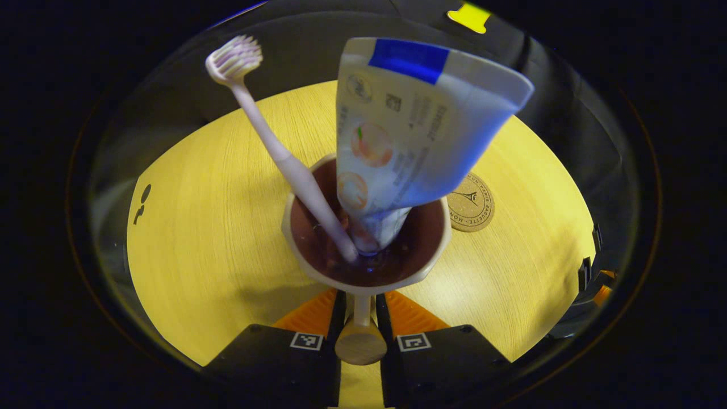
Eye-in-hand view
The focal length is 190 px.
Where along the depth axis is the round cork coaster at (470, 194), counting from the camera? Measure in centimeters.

approx. 20.0 centimeters

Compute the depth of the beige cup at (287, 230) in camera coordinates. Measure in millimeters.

approx. 85 millimeters

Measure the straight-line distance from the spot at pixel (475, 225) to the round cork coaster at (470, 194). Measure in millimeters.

approx. 46 millimeters

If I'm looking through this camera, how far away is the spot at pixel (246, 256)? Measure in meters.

approx. 0.160 meters

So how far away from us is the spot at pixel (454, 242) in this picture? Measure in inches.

approx. 6.9 inches

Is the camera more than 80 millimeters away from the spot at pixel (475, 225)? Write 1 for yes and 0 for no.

1

